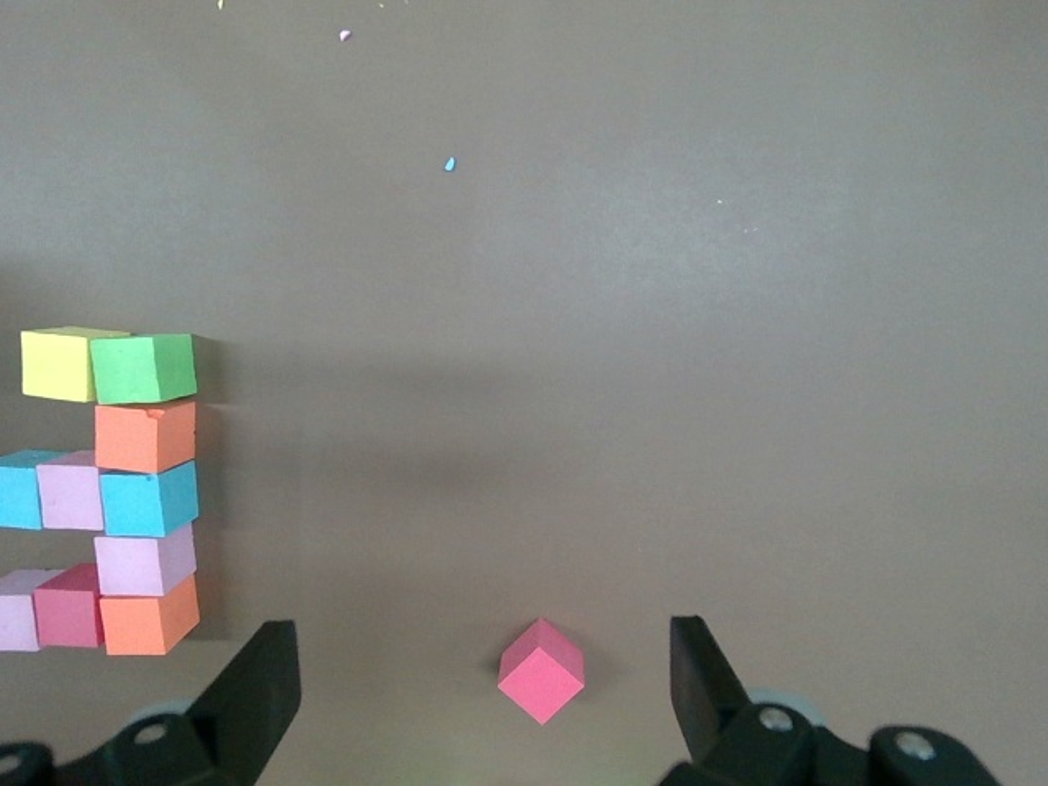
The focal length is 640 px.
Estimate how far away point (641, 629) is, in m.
0.65
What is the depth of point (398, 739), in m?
0.69
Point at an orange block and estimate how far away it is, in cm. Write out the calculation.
Position in the image: (143, 626)
Edge pixels: (146, 598), (161, 654)
Size in the image = √((161 - 146)² + (654 - 598)²) = 58 px
Real size ≈ 5.8 cm
Depth = focal length · real size / size in the image = 640 · 5.8 / 58 = 64.0 cm
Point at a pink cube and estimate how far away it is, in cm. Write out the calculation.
Position in the image: (541, 670)
Edge pixels: (513, 699), (570, 642)
Size in the image = √((570 - 513)² + (699 - 642)²) = 81 px
Real size ≈ 7.8 cm
Depth = focal length · real size / size in the image = 640 · 7.8 / 81 = 61.6 cm
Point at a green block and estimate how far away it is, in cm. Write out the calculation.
Position in the image: (140, 369)
Edge pixels: (141, 335), (145, 401)
Size in the image = √((145 - 141)² + (401 - 335)²) = 66 px
Real size ≈ 5.9 cm
Depth = focal length · real size / size in the image = 640 · 5.9 / 66 = 57.2 cm
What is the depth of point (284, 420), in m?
0.63
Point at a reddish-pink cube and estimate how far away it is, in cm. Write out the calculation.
Position in the image: (67, 598)
Edge pixels: (64, 572), (70, 645)
Size in the image = √((70 - 64)² + (645 - 572)²) = 73 px
Real size ≈ 7.2 cm
Depth = focal length · real size / size in the image = 640 · 7.2 / 73 = 63.1 cm
